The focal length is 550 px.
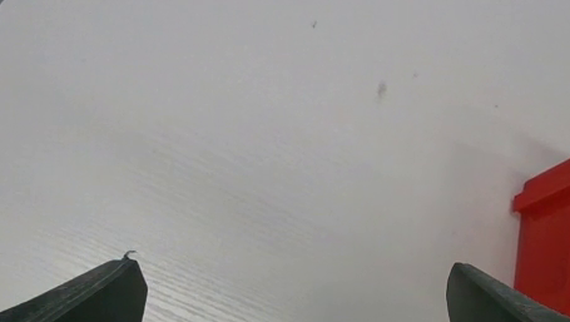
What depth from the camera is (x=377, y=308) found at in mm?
365

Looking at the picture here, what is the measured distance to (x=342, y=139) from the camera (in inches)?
16.12

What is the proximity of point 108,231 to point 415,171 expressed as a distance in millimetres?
225

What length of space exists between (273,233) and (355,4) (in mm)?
212

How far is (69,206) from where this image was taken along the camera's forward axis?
0.346 meters

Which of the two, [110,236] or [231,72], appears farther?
[231,72]

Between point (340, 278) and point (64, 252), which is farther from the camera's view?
point (340, 278)

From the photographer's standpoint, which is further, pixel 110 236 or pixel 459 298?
pixel 110 236

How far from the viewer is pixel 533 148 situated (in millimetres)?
449

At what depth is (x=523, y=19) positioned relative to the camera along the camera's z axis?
1.646 feet

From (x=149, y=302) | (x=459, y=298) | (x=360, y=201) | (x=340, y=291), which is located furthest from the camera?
(x=360, y=201)

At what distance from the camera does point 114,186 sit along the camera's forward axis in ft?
1.171

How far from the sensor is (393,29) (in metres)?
0.461

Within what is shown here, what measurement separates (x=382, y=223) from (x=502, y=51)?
20.7 cm

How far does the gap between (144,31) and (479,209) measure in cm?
28.3

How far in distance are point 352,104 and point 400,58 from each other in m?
0.065

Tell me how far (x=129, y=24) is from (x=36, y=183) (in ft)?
0.437

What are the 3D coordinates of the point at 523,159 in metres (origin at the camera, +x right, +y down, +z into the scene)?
(0.197, -0.001, 0.442)

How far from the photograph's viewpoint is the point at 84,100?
37.5 centimetres

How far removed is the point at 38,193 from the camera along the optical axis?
0.344 metres

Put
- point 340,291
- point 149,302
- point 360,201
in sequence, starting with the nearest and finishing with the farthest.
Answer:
point 149,302, point 340,291, point 360,201

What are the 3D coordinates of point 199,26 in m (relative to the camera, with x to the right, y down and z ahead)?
(-0.063, -0.099, 0.417)

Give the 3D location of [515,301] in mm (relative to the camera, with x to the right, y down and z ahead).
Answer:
(46, 28, 104)
